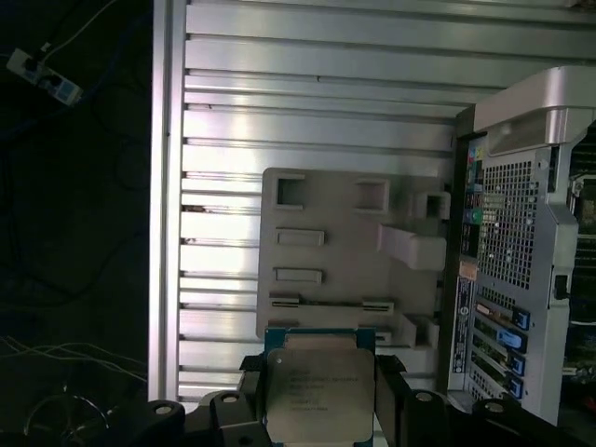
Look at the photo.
(1) What depth does the camera see the grey tray near (x=345, y=270) at? No need to be exact. Reply in plain English.
Solution: 443mm, roughly.
(2) Work out how far the computer case near (x=507, y=251) is from the grey tray near (x=345, y=270). No need to be exact. Reply in plain English.
Solution: The distance is about 175mm.
(3) The slatted table near (x=307, y=93) is how far from the cpu near (x=321, y=396)? No need to be exact. Reply in plain English.
Solution: I get 366mm.
(4) Estimate how far the spot at pixel (x=226, y=46) lies from the spot at pixel (x=33, y=412) in the physical scene. No need to be exact. Reply in plain English.
Solution: That's roughly 1480mm.
(5) How far is the computer case near (x=507, y=251) from me, looking through this camera? No need to be exact. Reply in plain English.
Solution: I'd estimate 343mm.
(6) What depth does the camera see the slatted table near (x=307, y=93) at? No need to be exact. Reply in plain English.
Solution: 431mm.
